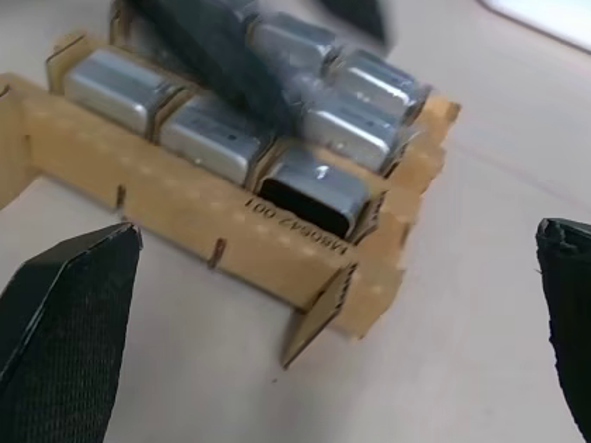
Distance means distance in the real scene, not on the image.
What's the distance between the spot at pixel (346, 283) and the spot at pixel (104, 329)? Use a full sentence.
The Euclidean distance from the spot at pixel (346, 283) to the spot at pixel (104, 329) measures 12.1 cm.
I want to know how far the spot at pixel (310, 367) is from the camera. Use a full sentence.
The estimated depth of the spot at pixel (310, 367) from the camera is 22.1 cm.
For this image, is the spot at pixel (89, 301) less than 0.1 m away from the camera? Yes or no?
Yes
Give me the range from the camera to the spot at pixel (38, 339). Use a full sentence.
The z-distance from the camera to the spot at pixel (38, 339) is 6.4 cm.
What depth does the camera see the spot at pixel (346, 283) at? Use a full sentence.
From the viewpoint of this photo, the spot at pixel (346, 283) is 19.5 cm away.
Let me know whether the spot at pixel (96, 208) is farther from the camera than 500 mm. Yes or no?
No
